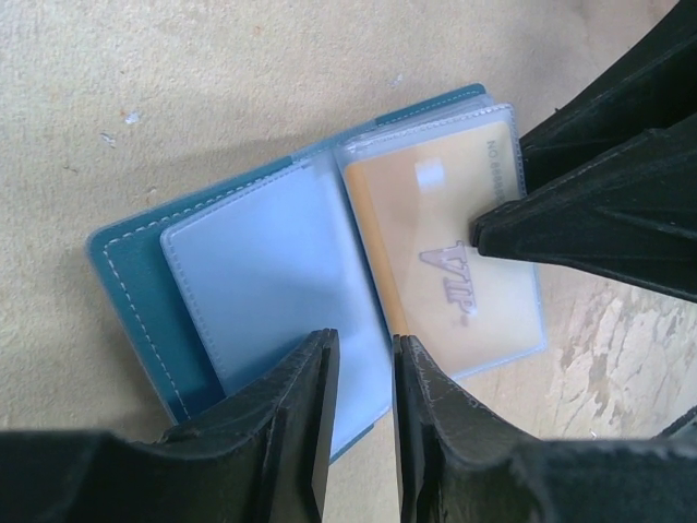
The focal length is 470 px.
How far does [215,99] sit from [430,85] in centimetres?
8.6

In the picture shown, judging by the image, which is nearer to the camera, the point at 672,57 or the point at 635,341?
the point at 672,57

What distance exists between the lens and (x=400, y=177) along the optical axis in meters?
0.145

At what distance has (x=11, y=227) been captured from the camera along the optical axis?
4.45 inches

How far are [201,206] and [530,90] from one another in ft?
0.552

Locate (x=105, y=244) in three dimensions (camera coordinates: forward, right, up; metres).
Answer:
(0.116, -0.057, 0.004)

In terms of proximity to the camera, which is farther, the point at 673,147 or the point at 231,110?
the point at 231,110

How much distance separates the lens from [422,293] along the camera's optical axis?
6.22 inches

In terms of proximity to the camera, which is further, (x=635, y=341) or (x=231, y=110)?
(x=635, y=341)

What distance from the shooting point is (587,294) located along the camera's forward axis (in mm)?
275

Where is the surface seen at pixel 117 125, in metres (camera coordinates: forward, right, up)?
(0.122, -0.058, 0.034)

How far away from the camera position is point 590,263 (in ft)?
0.464

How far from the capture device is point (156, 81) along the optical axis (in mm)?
126

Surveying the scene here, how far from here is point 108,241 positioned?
0.116 meters

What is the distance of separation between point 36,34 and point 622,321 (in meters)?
0.340

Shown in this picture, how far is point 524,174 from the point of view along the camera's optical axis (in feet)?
0.499

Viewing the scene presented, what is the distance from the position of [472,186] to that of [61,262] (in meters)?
0.116

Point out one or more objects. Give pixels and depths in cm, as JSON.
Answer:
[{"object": "gold card", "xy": [454, 263], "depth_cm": 15.6}]
